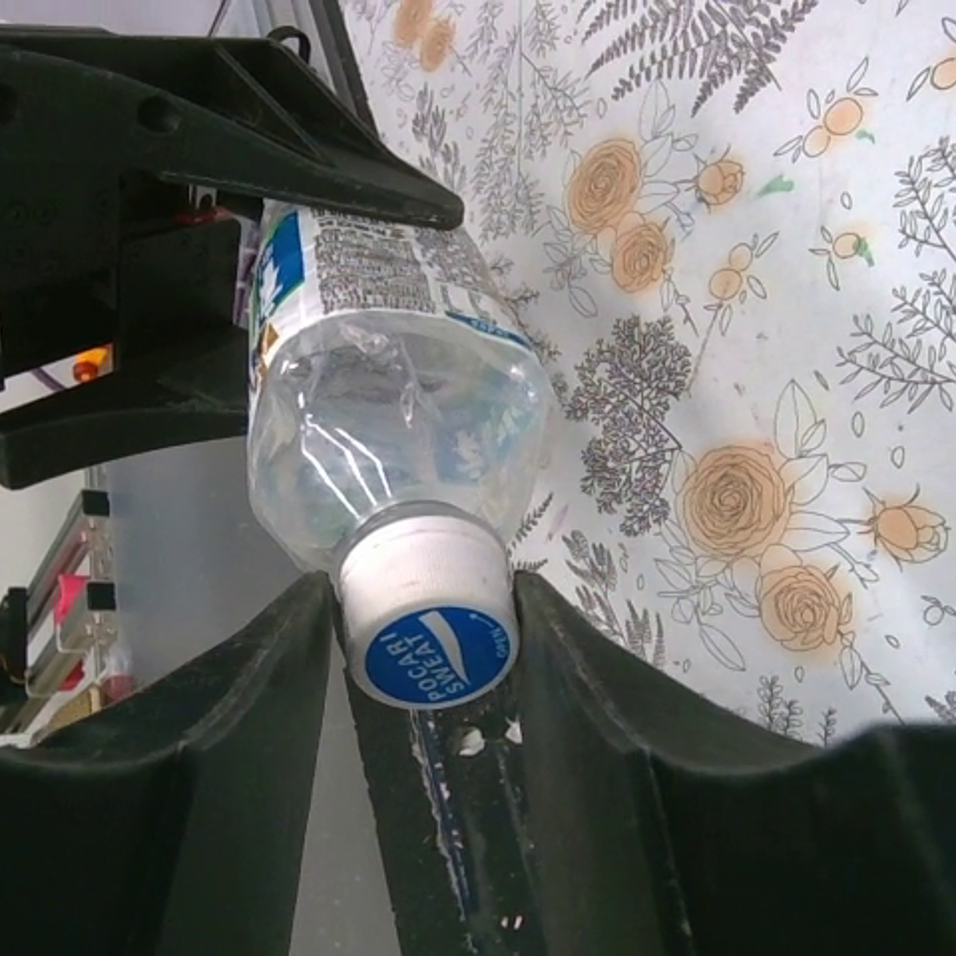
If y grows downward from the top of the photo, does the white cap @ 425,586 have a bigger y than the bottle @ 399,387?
Yes.
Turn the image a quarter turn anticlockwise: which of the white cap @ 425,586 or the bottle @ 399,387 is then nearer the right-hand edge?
The white cap.
